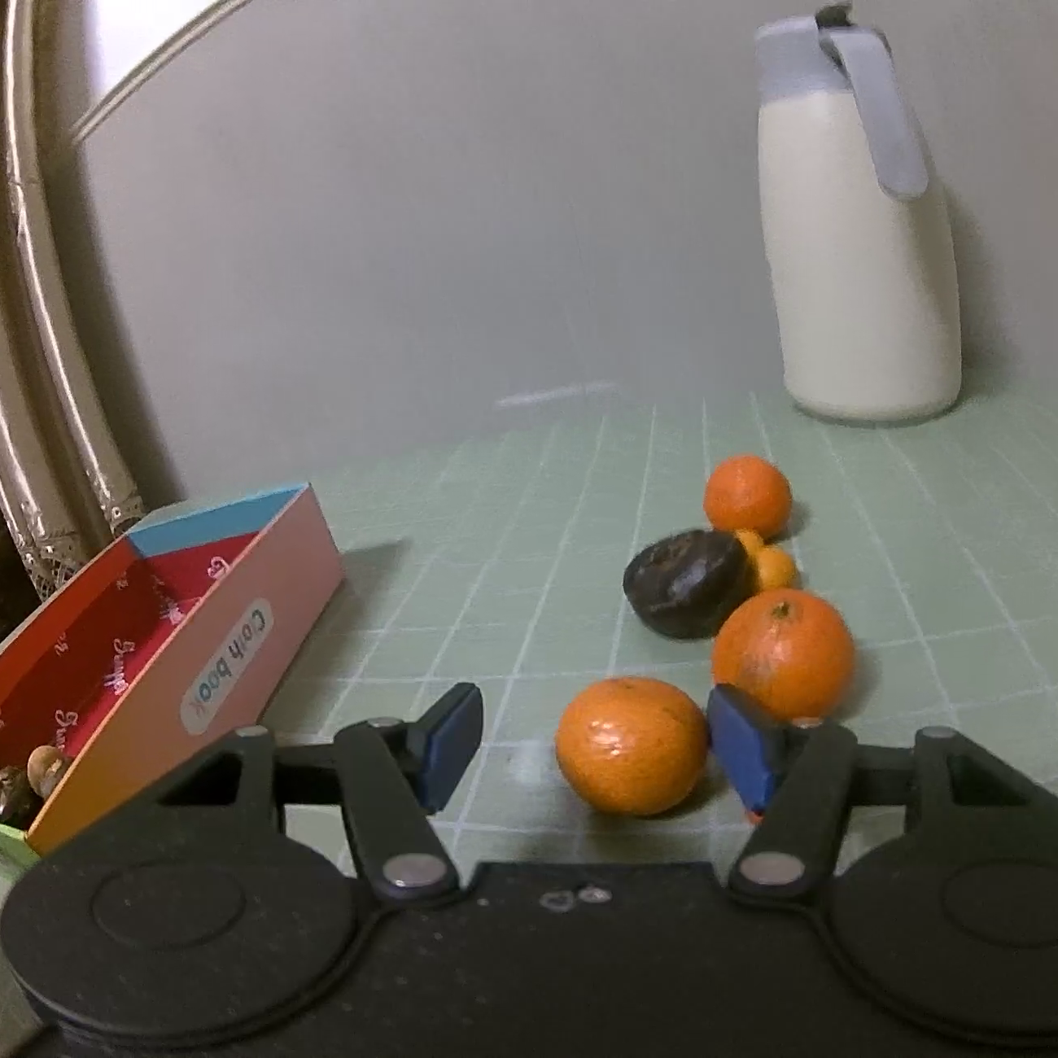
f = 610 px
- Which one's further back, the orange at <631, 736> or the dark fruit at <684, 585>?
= dark fruit
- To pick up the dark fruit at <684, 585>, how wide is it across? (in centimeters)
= 5
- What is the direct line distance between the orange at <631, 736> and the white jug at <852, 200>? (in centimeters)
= 32
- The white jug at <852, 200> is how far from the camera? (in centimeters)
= 28
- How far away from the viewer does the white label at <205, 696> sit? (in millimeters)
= 197
